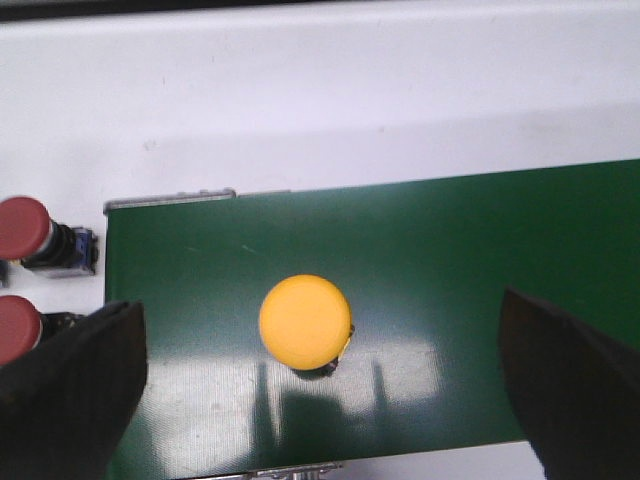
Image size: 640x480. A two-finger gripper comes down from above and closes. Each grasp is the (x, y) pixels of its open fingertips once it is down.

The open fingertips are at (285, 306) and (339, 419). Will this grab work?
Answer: No

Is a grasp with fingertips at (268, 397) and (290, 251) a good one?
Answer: Yes

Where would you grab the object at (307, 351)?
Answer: [[243, 351], [366, 299]]

